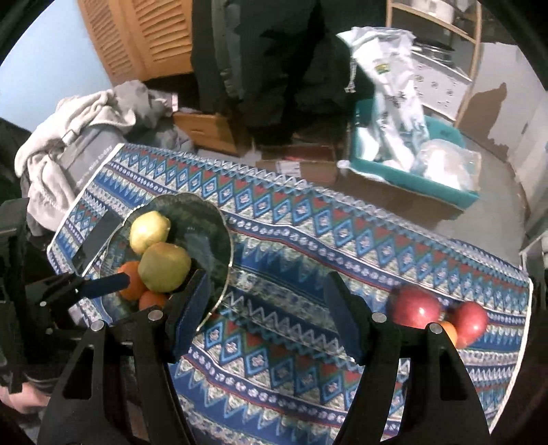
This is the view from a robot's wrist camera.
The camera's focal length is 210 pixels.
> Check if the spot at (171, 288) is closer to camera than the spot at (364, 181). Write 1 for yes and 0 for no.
1
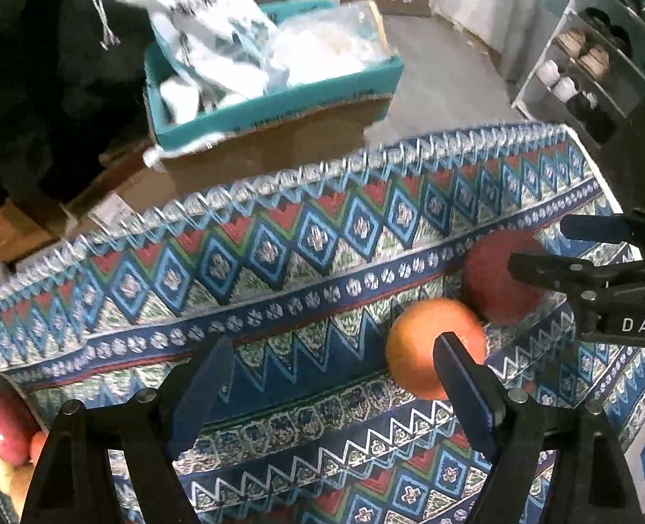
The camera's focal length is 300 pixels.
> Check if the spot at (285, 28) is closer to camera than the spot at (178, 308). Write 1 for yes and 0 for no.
0
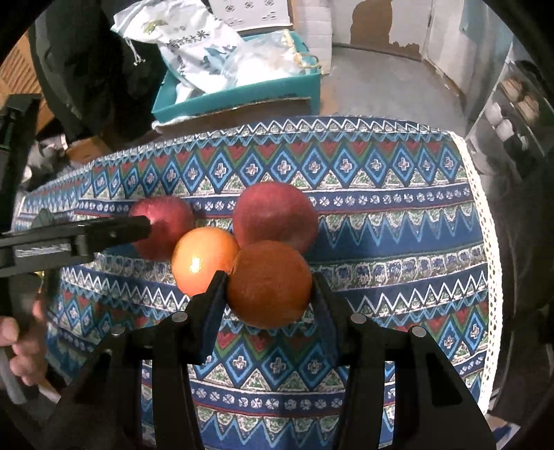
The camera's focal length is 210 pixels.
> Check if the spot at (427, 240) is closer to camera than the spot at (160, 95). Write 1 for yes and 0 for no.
1
